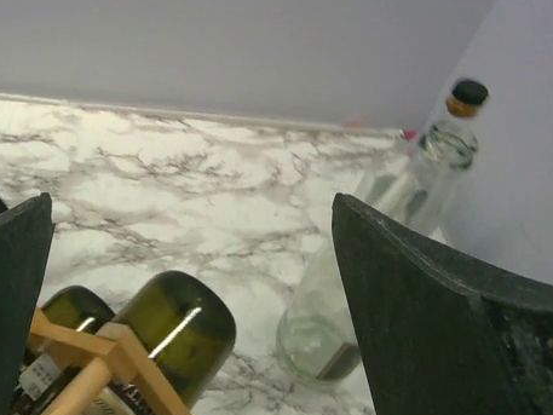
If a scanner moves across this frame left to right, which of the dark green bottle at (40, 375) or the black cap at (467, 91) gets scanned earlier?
the dark green bottle
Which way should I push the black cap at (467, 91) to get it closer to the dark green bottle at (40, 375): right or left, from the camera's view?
left
